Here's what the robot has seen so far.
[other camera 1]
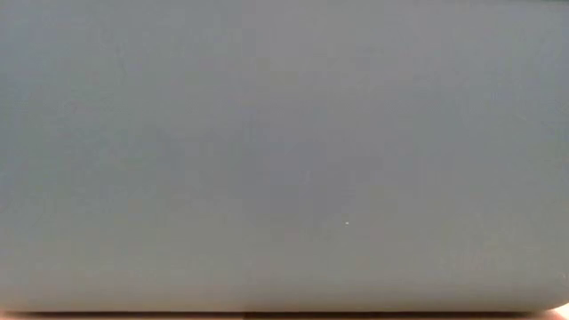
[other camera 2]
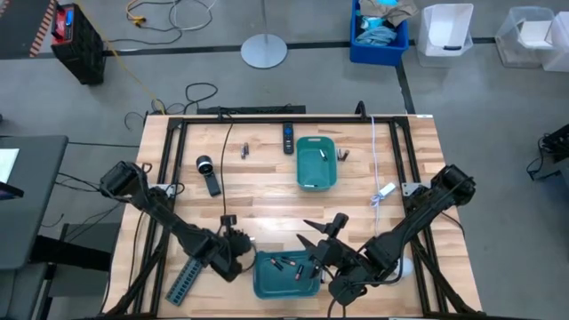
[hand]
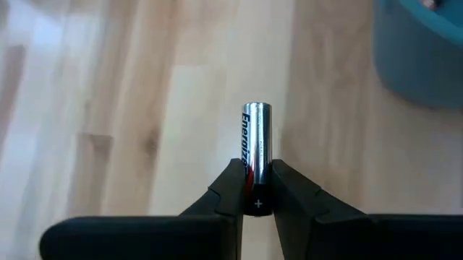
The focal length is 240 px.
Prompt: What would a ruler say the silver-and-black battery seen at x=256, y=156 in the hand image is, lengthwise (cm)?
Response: 4.7 centimetres.

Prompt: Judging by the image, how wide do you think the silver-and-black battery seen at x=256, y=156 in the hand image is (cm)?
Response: 1.3 centimetres.

